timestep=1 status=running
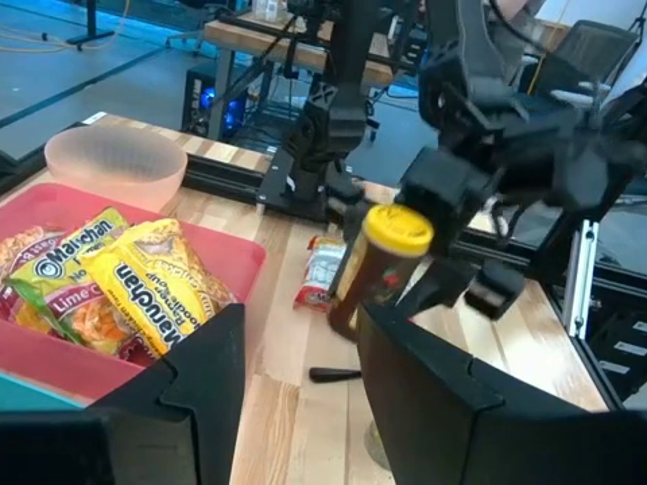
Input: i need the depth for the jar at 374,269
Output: approximately 316 millimetres
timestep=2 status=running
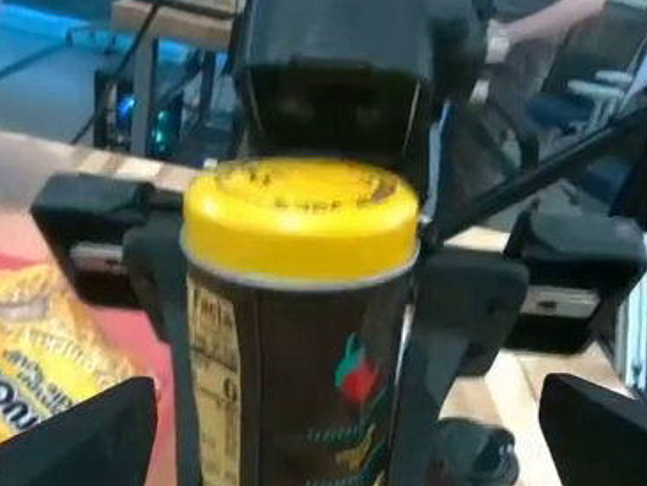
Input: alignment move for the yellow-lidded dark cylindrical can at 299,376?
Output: 11 millimetres to the left; 2 millimetres up
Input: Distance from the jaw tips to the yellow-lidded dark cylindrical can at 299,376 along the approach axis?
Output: approximately 6 millimetres
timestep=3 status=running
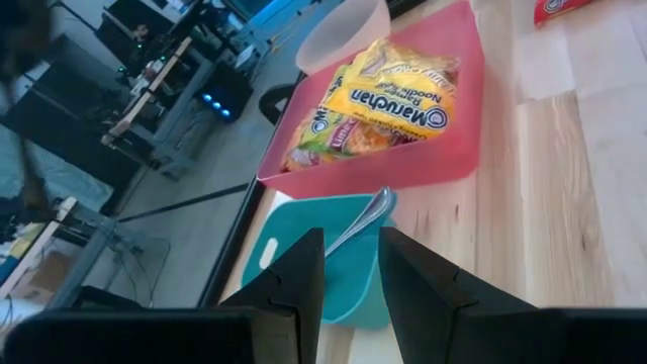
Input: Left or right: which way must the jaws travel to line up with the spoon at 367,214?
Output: right
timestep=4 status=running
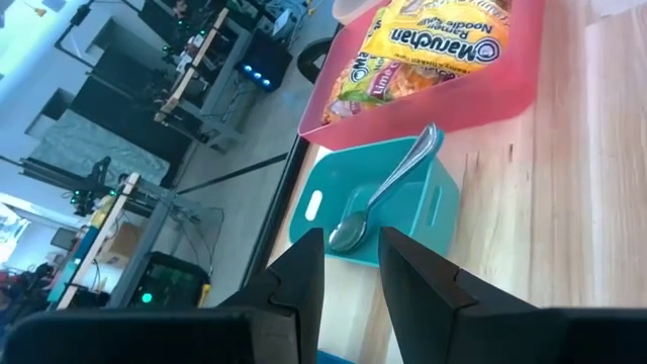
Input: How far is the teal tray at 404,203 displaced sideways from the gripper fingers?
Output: 64 millimetres to the right
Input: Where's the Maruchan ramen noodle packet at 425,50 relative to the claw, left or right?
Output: right
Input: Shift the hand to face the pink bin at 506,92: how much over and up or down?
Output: 125 millimetres to the right; 38 millimetres up
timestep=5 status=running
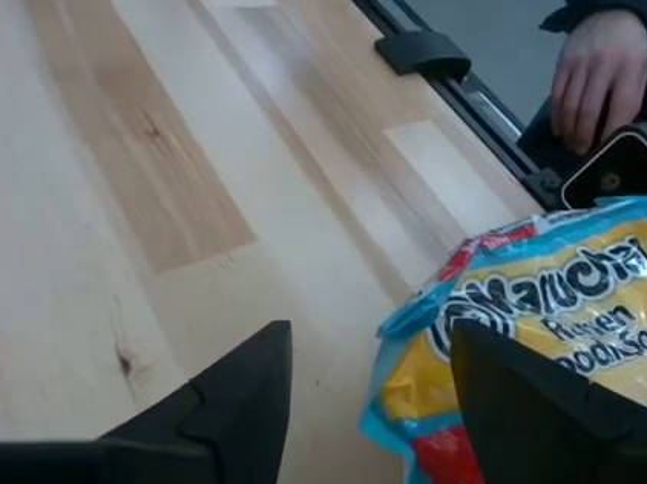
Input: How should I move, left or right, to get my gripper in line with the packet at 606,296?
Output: right
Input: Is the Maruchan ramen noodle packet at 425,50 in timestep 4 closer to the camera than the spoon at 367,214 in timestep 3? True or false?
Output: false
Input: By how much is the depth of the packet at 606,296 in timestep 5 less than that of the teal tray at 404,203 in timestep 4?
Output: 162 millimetres
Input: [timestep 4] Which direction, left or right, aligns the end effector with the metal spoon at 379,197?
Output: right
